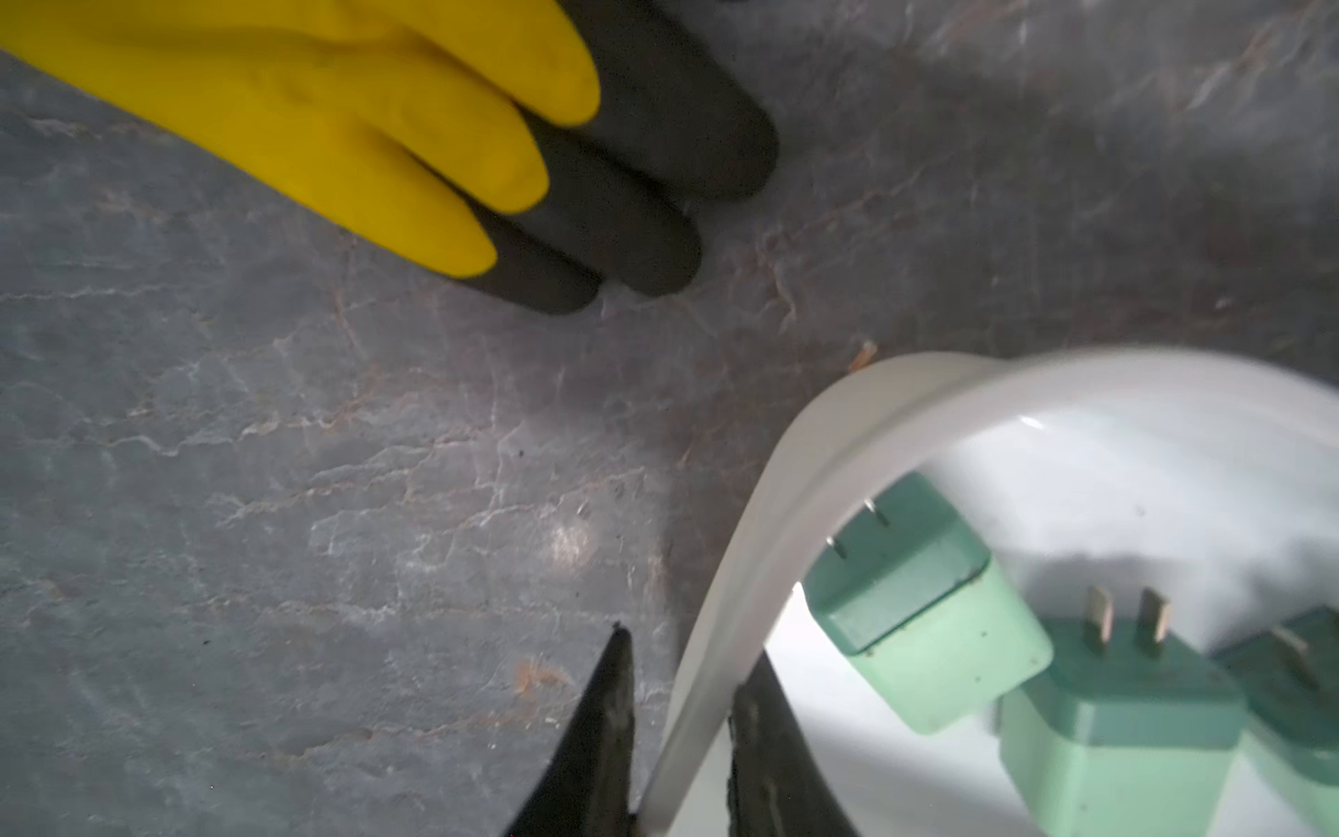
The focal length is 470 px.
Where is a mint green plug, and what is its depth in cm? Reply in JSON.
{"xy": [913, 600], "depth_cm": 10.2}
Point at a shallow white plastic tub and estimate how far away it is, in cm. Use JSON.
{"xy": [1132, 469], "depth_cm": 11.8}
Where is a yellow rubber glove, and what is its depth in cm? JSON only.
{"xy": [323, 91], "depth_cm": 9.3}
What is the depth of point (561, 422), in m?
0.131
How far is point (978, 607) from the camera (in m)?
0.102
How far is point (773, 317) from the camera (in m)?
0.120
